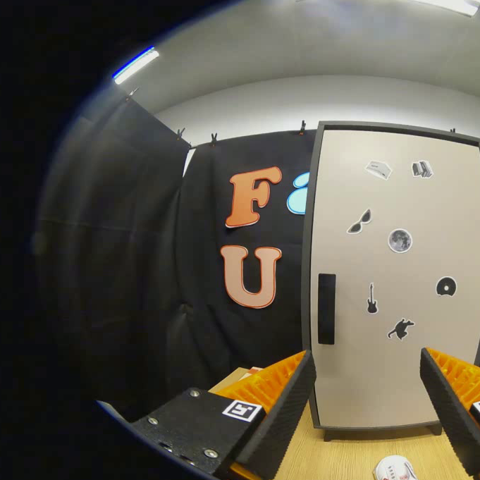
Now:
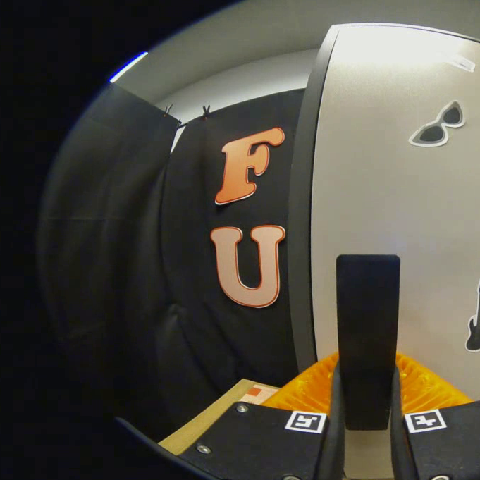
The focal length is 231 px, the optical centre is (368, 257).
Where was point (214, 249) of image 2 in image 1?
[223, 262]
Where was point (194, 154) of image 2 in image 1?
[204, 179]
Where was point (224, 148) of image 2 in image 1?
[232, 179]
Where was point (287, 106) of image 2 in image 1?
[284, 147]
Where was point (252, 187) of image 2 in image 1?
[256, 216]
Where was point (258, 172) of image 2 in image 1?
[260, 204]
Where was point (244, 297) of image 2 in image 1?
[246, 300]
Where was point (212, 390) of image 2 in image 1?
[208, 376]
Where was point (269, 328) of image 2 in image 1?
[266, 325]
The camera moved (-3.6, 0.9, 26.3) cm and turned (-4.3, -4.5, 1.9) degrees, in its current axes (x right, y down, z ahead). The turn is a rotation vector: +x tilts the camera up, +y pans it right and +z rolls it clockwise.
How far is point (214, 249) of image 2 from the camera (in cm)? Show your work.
Same point in image 1: (223, 262)
Lens distortion: too large to triangulate
Depth by eye ≈ 71.8 cm
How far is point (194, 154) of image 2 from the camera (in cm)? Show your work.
Same point in image 1: (204, 179)
Lens distortion: too large to triangulate
Depth by eye ≈ 71.3 cm
